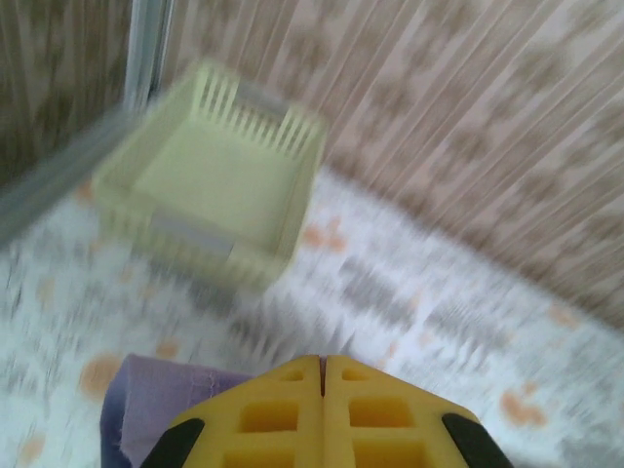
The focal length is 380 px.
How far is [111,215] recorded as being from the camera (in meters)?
0.376

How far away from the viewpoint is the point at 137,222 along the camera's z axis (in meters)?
0.370

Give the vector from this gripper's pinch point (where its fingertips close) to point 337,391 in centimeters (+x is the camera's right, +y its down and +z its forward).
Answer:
(0.2, -0.5, -2.2)

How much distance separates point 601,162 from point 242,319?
561mm

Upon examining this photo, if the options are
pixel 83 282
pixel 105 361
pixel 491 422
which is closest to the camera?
pixel 105 361

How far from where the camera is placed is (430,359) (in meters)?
0.506

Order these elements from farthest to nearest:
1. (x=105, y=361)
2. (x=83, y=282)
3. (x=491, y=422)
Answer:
(x=491, y=422), (x=83, y=282), (x=105, y=361)

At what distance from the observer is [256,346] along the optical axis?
0.412 metres

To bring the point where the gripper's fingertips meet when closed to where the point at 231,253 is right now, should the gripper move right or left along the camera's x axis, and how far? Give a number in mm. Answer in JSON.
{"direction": "left", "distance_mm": 85}

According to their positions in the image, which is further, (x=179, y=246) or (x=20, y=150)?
(x=20, y=150)

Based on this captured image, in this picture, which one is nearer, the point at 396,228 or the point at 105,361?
the point at 105,361

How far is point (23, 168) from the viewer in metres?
0.450

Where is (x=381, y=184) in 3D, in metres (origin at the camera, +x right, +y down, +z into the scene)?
(0.117, -0.088, 0.669)

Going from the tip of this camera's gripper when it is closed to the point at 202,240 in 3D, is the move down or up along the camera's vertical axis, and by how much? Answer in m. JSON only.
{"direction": "up", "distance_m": 0.029}

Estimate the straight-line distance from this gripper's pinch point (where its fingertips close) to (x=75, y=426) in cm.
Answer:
31.2

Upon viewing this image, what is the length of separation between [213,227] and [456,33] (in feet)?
1.312

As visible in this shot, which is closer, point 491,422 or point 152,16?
point 491,422

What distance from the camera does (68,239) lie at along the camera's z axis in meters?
0.392

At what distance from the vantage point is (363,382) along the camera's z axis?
0.246 feet

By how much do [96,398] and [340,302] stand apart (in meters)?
0.288

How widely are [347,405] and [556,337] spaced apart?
73.4 centimetres

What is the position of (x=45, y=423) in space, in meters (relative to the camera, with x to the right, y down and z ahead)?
(-0.214, 0.150, 0.298)

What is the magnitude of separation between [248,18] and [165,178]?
25.5 cm

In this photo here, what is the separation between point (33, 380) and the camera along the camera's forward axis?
12.23 inches

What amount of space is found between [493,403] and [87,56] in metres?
0.694

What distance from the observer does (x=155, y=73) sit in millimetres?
595

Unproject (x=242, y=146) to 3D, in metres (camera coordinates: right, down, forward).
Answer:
(-0.113, -0.136, 0.586)
